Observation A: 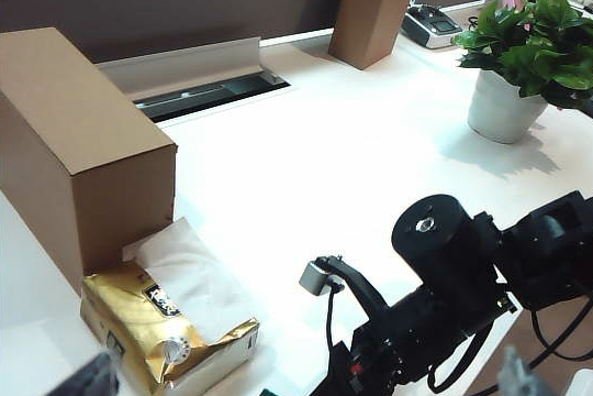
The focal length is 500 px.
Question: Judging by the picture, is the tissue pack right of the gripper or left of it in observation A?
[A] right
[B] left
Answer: [B]

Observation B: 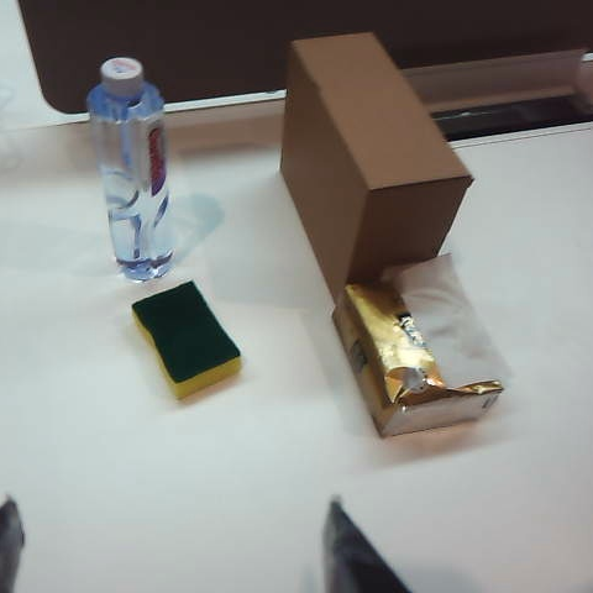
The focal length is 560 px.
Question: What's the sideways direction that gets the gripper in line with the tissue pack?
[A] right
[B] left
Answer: [A]

